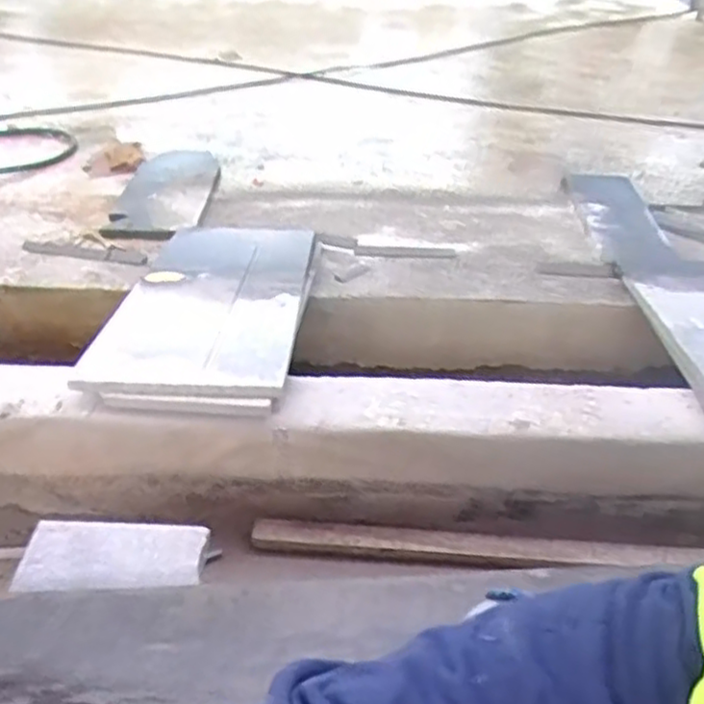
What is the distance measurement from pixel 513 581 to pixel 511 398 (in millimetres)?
339

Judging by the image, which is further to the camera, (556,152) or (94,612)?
(556,152)

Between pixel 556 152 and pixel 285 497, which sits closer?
pixel 285 497

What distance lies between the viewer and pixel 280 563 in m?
1.057

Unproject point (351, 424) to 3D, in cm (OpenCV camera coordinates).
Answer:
(-0.1, 9.9, 99.2)

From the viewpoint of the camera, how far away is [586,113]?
202.1 centimetres

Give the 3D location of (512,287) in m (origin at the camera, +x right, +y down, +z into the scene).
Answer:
(0.301, -0.122, 1.361)

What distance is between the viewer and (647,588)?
335mm

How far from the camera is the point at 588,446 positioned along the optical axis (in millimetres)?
987

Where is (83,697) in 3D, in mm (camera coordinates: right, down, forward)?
(-243, 312, 654)

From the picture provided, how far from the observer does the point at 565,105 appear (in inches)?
81.82

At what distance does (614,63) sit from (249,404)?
197.6 cm

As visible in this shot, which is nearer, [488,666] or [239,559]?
[488,666]

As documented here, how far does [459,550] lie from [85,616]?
1.699ft

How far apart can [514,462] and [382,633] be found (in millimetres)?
374

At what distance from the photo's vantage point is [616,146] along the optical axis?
1847 mm

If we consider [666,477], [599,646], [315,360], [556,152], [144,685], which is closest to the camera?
[599,646]

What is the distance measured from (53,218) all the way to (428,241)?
785 millimetres

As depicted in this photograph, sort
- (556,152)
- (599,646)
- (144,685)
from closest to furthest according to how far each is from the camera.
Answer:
(599,646) → (144,685) → (556,152)

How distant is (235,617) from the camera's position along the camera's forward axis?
2.358ft

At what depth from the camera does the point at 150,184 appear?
162.2 cm

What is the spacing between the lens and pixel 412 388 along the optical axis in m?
1.037

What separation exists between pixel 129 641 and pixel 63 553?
0.513ft
